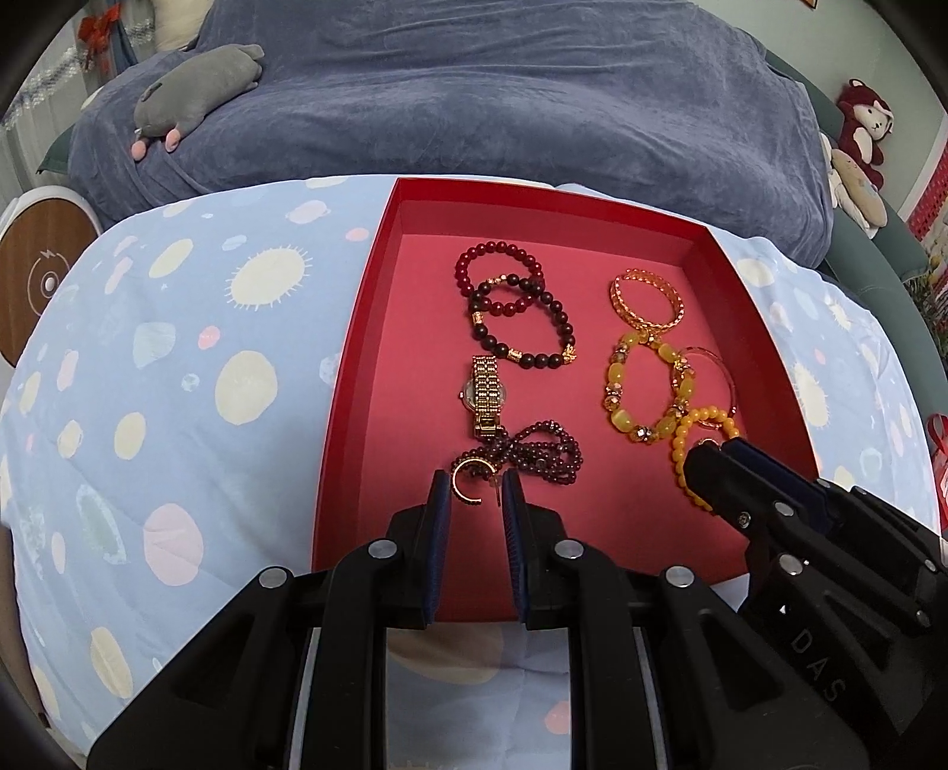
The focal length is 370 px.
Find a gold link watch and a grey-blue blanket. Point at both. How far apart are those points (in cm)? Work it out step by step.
Gold link watch: pixel (485, 397), depth ≈ 17.7 cm
Grey-blue blanket: pixel (653, 102), depth ≈ 69.9 cm
Difference across the image ≈ 93.6 cm
Depth difference = 69.9 - 17.7 = 52.2 cm
Distance = sqrt(difference across the image^2 + depth difference^2) = sqrt(93.6^2 + 52.2^2) = 107.2 cm
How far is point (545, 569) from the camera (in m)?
0.074
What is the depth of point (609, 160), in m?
0.616
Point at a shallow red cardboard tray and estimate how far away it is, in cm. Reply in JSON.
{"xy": [400, 423], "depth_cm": 17.8}
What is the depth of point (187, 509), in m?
0.141
